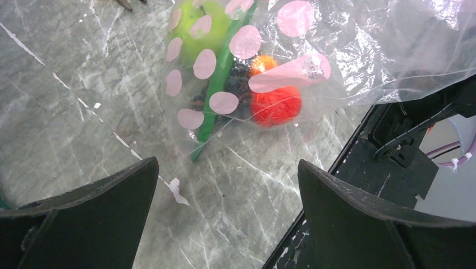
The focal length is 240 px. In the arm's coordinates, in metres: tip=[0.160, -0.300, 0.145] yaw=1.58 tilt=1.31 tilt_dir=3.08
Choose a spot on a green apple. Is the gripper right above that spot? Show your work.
Green apple: pixel (210, 41)
Going straight down, the gripper lands at: (200, 198)
Offset right in the picture: about -0.014 m (measured parallel to the ground, though from here the point appears right of the landing spot)
Offset up in the picture: about 0.111 m
Picture right, in the arm's axes = (cos(yaw), sin(yaw)) = (cos(1.58), sin(1.58)) = (-0.009, 1.000)
Picture up, in the arm's axes = (-sin(yaw), cos(yaw)) = (-1.000, -0.009)
Move = offset right * picture right + offset up * picture up = -0.014 * (-0.009, 1.000) + 0.111 * (-1.000, -0.009) = (-0.111, -0.015) m
New position = tip + move = (0.160, -0.300) + (-0.111, -0.015) = (0.049, -0.315) m
Distance to move = sqrt((-0.111)^2 + (-0.015)^2) = 0.112 m
Lined up (within 0.02 m)? 0.112 >= 0.02, so no
